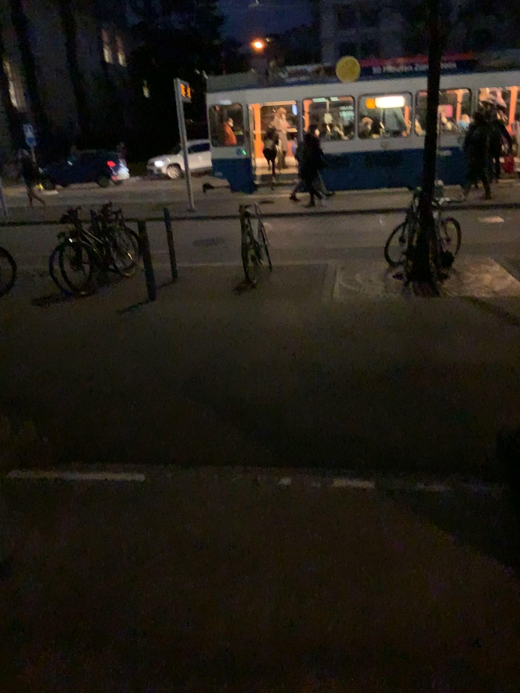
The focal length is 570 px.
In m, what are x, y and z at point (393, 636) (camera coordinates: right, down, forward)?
(0.41, 0.90, 1.74)

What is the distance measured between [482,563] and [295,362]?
257 cm

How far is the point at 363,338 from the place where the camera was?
493cm

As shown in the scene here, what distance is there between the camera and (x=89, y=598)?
2.00 m

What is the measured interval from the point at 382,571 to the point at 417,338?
3108 millimetres

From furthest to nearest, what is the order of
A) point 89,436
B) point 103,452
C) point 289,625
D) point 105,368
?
point 105,368 > point 89,436 > point 103,452 > point 289,625

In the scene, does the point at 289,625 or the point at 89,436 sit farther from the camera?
the point at 89,436

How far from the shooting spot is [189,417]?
3.68 meters

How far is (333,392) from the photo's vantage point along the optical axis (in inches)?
154

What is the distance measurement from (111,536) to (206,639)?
0.70 m

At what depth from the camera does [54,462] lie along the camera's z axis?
3.09 meters

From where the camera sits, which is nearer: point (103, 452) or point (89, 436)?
point (103, 452)

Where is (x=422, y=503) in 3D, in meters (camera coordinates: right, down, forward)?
(0.68, 0.69, 2.39)

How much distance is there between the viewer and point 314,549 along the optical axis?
216 cm

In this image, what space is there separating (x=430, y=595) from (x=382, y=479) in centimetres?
85

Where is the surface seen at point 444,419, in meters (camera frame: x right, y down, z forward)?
(1.12, 0.49, 3.45)

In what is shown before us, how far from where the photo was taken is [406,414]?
3.55 metres

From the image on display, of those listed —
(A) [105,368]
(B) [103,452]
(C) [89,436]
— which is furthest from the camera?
(A) [105,368]

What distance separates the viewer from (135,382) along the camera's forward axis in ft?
14.0

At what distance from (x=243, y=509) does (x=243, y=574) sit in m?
0.40

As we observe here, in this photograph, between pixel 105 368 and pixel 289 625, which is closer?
pixel 289 625

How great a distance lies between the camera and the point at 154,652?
1.76 meters

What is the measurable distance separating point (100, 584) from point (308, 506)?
88 cm
